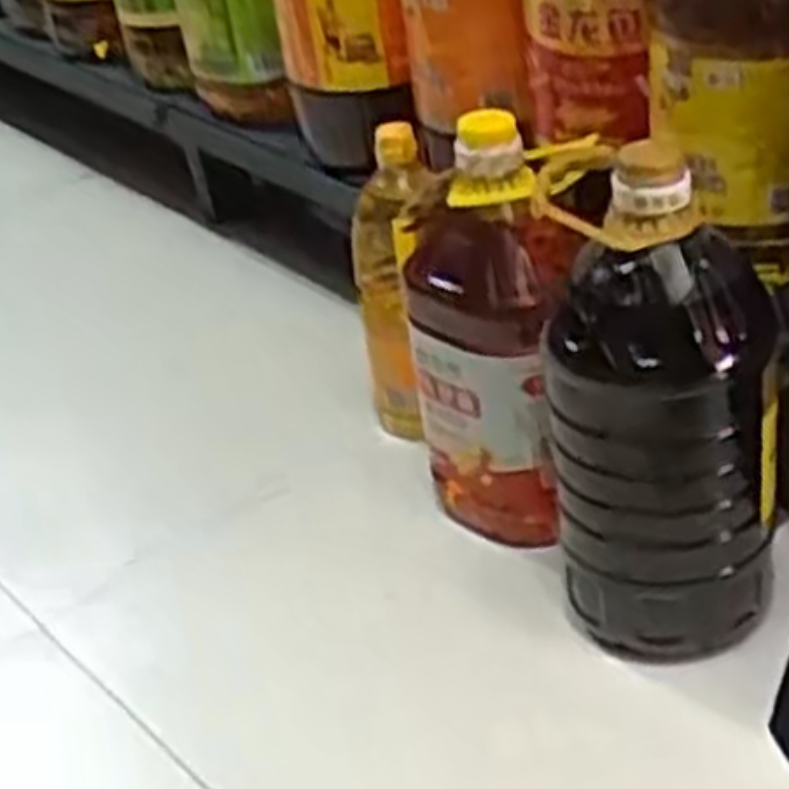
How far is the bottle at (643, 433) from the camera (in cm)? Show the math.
Edges: (656, 140), (666, 662)
True size ≈ 34.3 cm
Apparent size = √((666 − 656)² + (662 − 140)²) = 522 px
Focal length ≈ 1340 px
Distance = focal length × true size ÷ apparent size = 1340 × 34.3 ÷ 522 = 88.0 cm
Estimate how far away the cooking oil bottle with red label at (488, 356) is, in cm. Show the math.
Edges: (480, 107), (480, 536)
True size ≈ 32.3 cm
Apparent size = 536 − 107 = 429 px
Distance = focal length × true size ÷ apparent size = 1340 × 32.3 ÷ 429 = 100.9 cm
